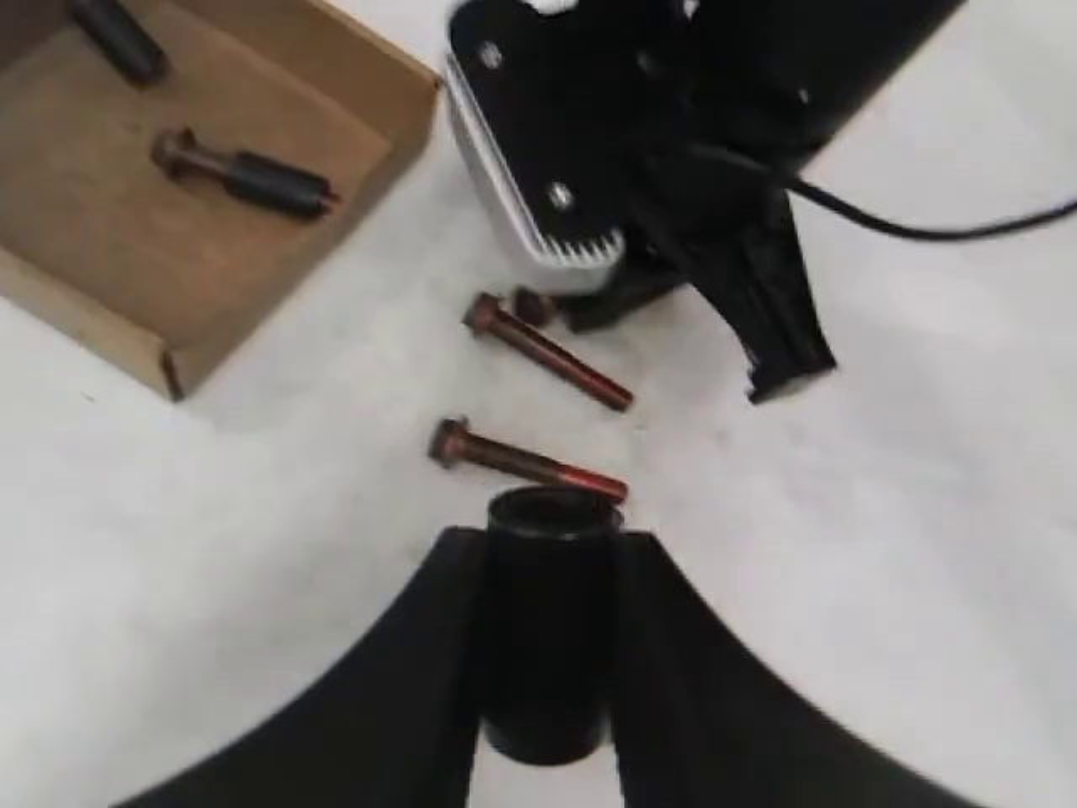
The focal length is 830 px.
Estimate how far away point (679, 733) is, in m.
0.07
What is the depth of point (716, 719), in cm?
7.2
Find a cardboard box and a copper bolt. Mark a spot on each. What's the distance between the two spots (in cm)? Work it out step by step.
Cardboard box: pixel (159, 270), depth: about 30.3 cm
Copper bolt: pixel (483, 318), depth: about 31.7 cm
Gap across the image: about 11.8 cm
Depth gap = 31.7 - 30.3 = 1.4 cm
Straight-line distance = sqrt(gap across the image^2 + depth gap^2) = sqrt(11.8^2 + 1.4^2) = 11.9 cm
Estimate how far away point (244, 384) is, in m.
0.29
